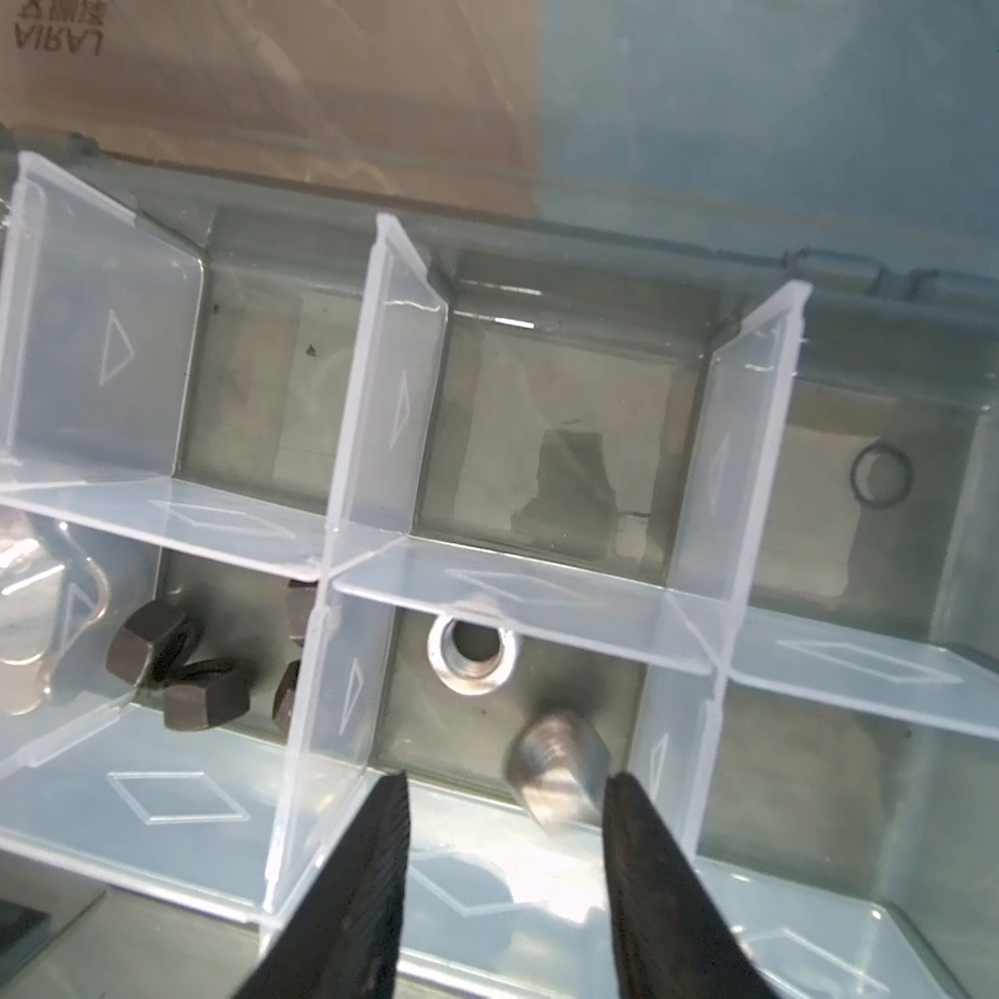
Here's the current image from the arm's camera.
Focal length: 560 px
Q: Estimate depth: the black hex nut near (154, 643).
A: 14.6 centimeters.
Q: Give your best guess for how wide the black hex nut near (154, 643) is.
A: 1.9 centimeters.
